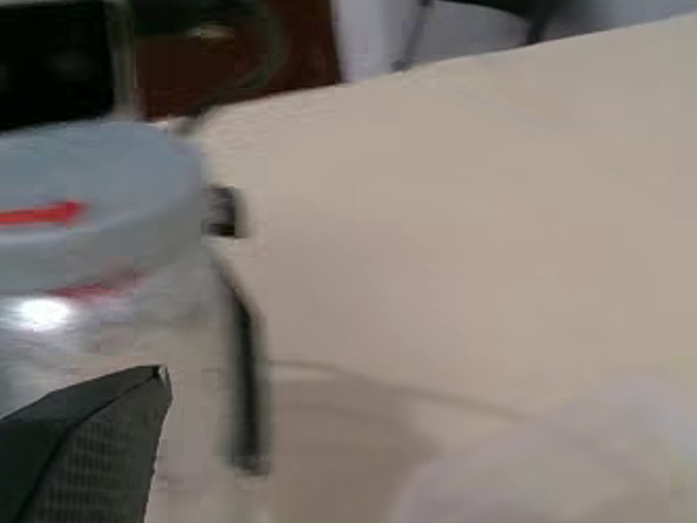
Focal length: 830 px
I need to know: is the spot at (x=99, y=331) over 20 cm from the camera?

no

How far does the spot at (x=49, y=291) lie from the point of view of this shot, in cm? Tell me briefly.

In camera coordinates, the spot at (x=49, y=291) has a depth of 13.6 cm.

How far is the spot at (x=158, y=400) to the spot at (x=258, y=396), in cm? Tell me briefly.

The spot at (x=158, y=400) and the spot at (x=258, y=396) are 8.8 cm apart.

How far does the camera sit from the spot at (x=61, y=457), in cm? Tell me briefly.

Measured from the camera, the spot at (x=61, y=457) is 7.1 cm away.

